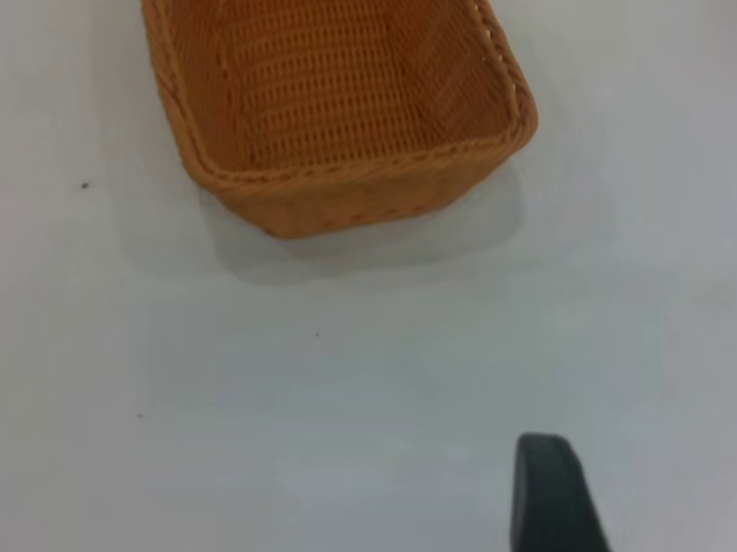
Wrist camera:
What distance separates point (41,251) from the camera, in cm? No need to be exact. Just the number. 50
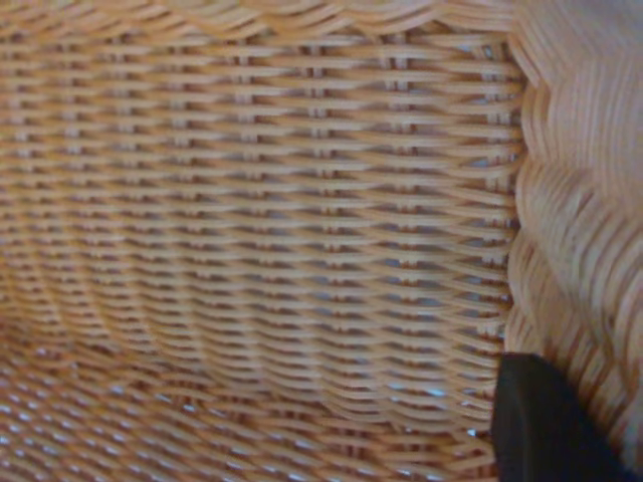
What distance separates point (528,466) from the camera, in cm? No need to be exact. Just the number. 9
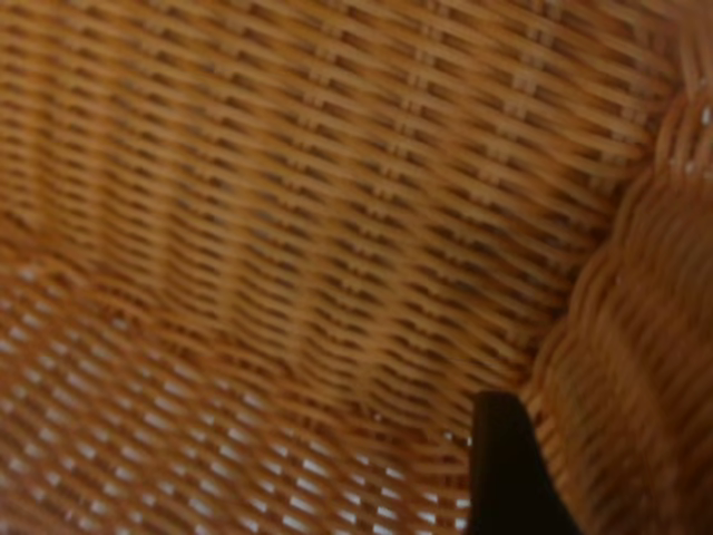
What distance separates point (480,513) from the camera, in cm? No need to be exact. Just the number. 9
